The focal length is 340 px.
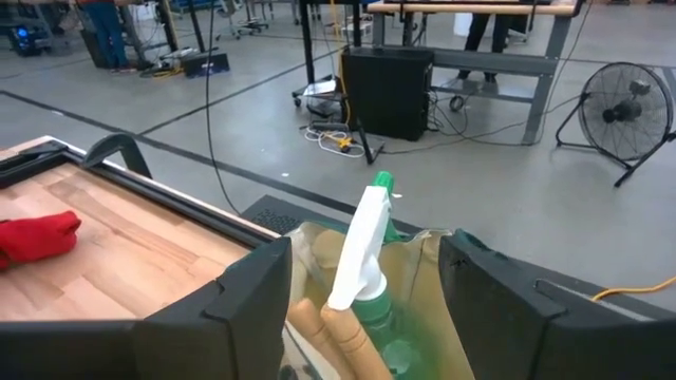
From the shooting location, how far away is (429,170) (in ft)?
7.106

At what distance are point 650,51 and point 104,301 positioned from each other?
17.199 feet

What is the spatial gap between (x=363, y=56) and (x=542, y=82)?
3.834ft

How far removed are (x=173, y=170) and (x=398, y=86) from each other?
1664 mm

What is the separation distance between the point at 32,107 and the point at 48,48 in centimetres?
318.8

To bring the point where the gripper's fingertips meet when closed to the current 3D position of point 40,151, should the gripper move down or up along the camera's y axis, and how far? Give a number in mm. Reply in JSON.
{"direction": "up", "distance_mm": 98}

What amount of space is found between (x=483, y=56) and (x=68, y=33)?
273.38 inches

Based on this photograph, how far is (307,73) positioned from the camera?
329.8 cm

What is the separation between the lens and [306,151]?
98.05 inches

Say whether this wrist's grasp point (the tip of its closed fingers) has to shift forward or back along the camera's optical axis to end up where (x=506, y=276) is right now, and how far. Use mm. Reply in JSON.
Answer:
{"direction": "back", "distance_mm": 33}

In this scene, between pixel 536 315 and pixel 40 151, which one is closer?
pixel 536 315

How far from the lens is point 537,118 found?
2301 mm

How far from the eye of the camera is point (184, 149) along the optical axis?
2651mm

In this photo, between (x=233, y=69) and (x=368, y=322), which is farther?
(x=233, y=69)

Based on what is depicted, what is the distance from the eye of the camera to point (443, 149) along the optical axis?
238.4cm

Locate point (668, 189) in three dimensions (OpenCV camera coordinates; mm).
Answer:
(1828, -20, 1855)

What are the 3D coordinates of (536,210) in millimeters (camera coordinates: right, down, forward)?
(1056, 93, 1784)

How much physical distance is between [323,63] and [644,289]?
3.454 m

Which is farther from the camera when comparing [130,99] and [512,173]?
[130,99]

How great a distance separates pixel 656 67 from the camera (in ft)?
10.804

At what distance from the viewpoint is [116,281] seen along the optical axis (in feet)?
1.286

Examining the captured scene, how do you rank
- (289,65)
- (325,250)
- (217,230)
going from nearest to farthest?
(325,250), (217,230), (289,65)

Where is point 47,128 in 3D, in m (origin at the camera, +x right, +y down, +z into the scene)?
(-2.724, -0.612, 3.186)

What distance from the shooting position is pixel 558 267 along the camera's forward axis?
4.792ft

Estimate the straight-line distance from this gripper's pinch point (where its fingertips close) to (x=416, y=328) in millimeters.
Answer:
139

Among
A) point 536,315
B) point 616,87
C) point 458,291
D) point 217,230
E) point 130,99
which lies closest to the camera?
point 536,315

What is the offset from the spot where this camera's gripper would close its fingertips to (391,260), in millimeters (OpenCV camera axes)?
(27, 26, 118)
